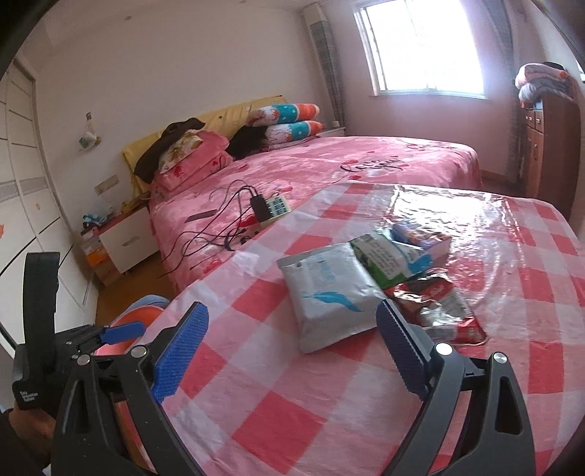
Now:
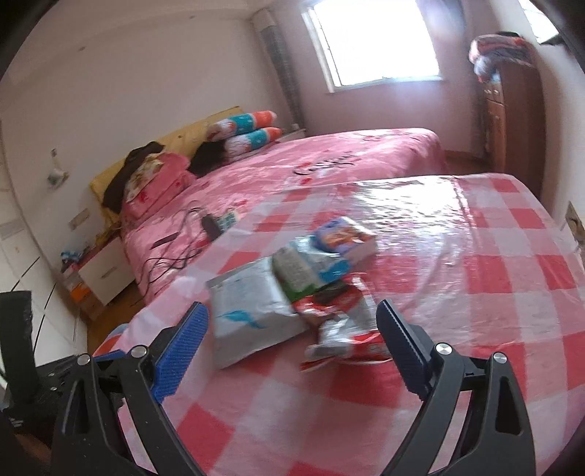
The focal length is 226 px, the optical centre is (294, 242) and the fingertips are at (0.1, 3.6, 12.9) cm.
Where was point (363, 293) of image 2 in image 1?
[452, 285]
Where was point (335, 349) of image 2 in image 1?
[444, 330]
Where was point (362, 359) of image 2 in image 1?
[462, 342]
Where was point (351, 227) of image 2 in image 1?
[428, 226]
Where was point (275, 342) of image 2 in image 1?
[372, 326]
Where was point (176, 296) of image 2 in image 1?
[236, 271]
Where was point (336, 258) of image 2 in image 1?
[422, 252]
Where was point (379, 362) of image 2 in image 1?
[473, 345]
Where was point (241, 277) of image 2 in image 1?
[323, 259]
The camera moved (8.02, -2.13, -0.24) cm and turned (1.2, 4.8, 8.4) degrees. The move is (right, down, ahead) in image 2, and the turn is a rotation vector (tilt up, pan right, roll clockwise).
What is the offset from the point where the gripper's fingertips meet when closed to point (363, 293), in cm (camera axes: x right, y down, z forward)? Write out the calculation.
Same point in image 1: (452, 285)
Lens distortion: too large to triangulate
Estimated depth ~ 18.9 cm
Right of the camera ~ 6.0 cm
Down from the camera ~ 4.5 cm
Offset = (right, down, depth) - fingertips = (6.0, 4.5, 18.9) - (0.1, 3.6, 12.9) = (5.9, 0.9, 6.0) cm
Between the fingers? no
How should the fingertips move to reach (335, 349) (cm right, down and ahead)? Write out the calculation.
Same point in image 1: (444, 330)
Lens distortion: too large to triangulate
Estimated depth ~ 14.2 cm
Right of the camera ~ 2.8 cm
Down from the camera ~ 7.4 cm
Offset = (right, down, depth) - fingertips = (2.8, 7.4, 14.2) - (0.1, 3.6, 12.9) = (2.7, 3.8, 1.3) cm
Between the fingers? no
